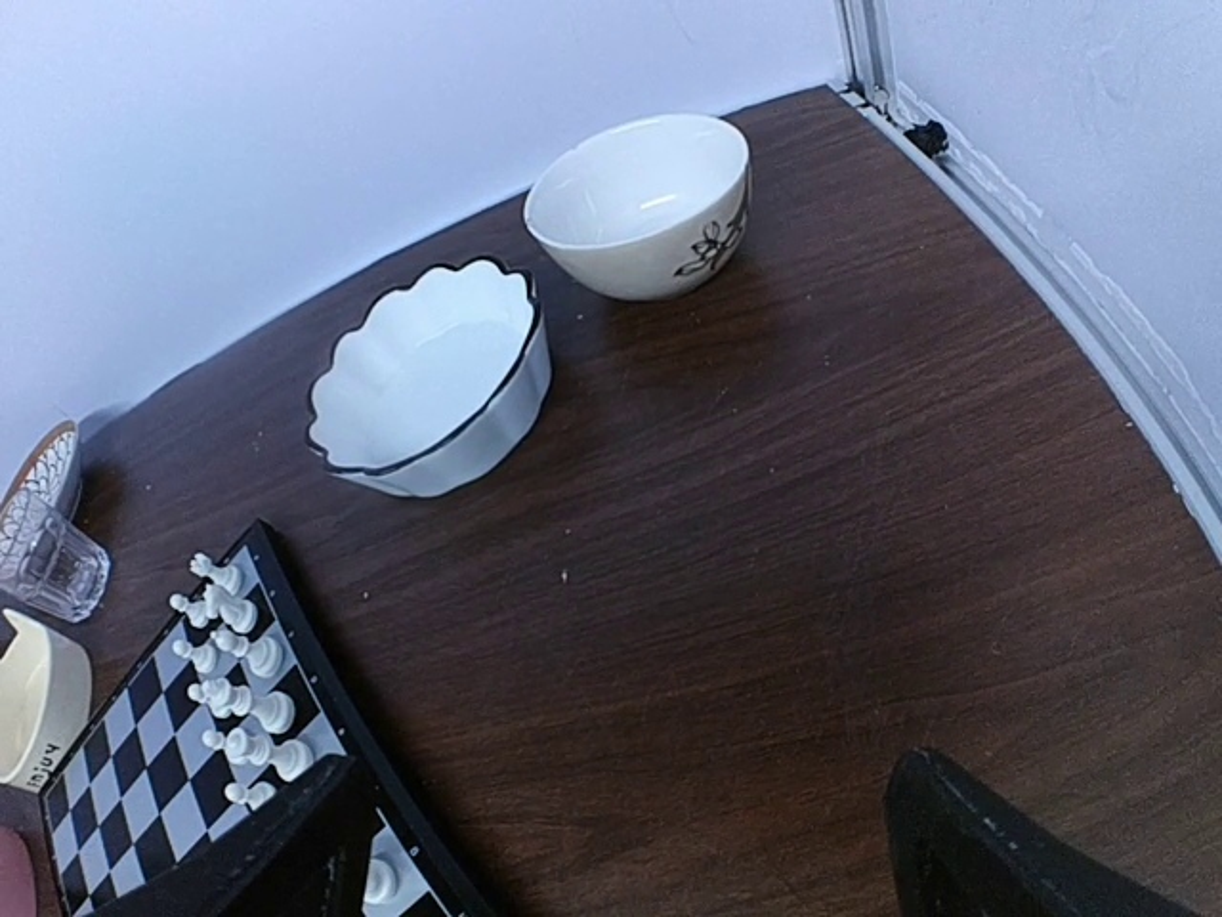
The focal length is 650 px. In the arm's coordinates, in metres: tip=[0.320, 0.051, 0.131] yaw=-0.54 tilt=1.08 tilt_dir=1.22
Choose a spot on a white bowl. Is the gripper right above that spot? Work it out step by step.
White bowl: at (430, 392)
Where the gripper would land: (758, 829)
Offset right in the picture ≈ -0.151 m
Offset up in the picture ≈ 0.223 m
Picture right, in the arm's axes = (cos(yaw), sin(yaw)) = (cos(-0.54), sin(-0.54)) = (0.858, -0.514)
Picture up, in the arm's axes = (-sin(yaw), cos(yaw)) = (0.514, 0.858)
Move = offset right * picture right + offset up * picture up = -0.151 * (0.858, -0.514) + 0.223 * (0.514, 0.858) = (-0.015, 0.269) m
Goal = tip + move = (0.320, 0.051) + (-0.015, 0.269) = (0.305, 0.320) m
Distance to move = sqrt((-0.015)^2 + 0.269^2) = 0.269 m
Lined up (within 0.02 m)? 0.269 >= 0.02, so no
